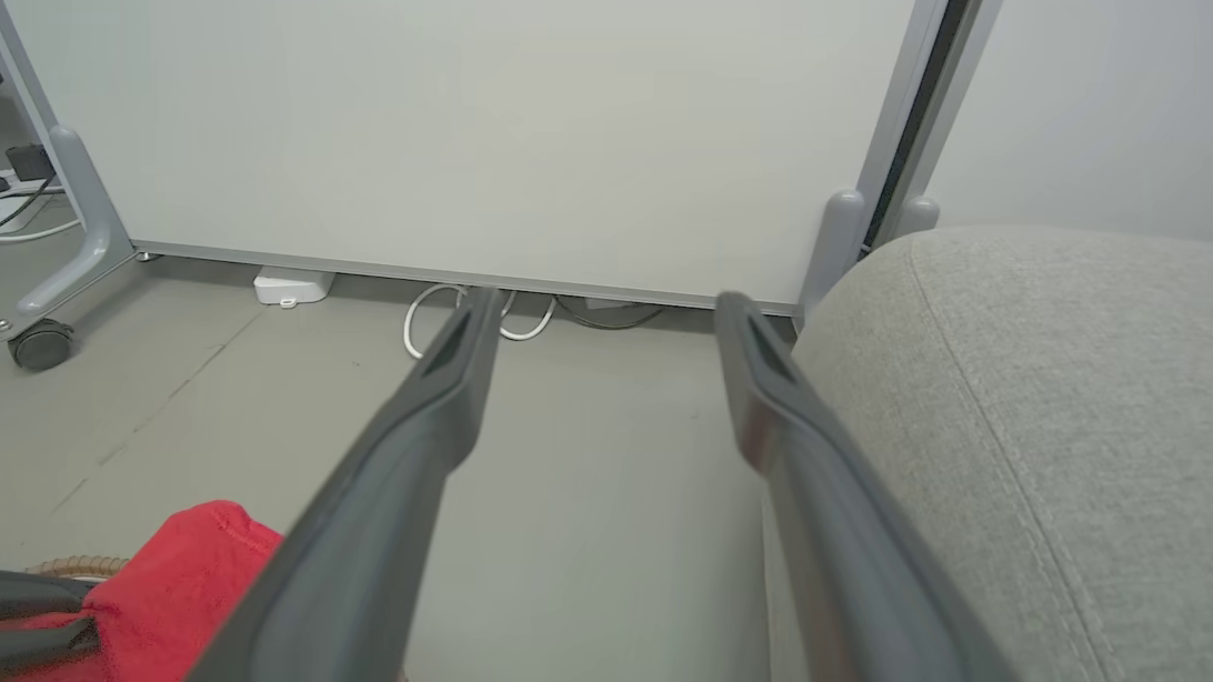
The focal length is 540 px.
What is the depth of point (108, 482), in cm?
52.4
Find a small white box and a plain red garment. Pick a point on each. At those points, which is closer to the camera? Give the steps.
Small white box: at (289, 286), depth ≈ 75.3 cm
Plain red garment: at (160, 608), depth ≈ 20.8 cm
Comparison: 20.8 < 75.3
Closer: plain red garment
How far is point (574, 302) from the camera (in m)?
0.788
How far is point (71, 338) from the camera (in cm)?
65.6
